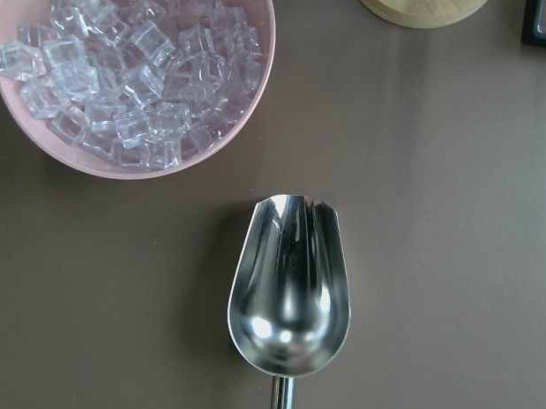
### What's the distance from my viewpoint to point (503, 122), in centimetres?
I'd say 36.5 centimetres.

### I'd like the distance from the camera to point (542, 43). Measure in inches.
I'd say 14.2 inches.

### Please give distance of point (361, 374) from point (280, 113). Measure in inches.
About 9.7 inches apart.

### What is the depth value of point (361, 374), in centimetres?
The depth is 36.2 centimetres.

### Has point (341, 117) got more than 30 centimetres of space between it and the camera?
Yes

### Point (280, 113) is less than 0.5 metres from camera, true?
Yes

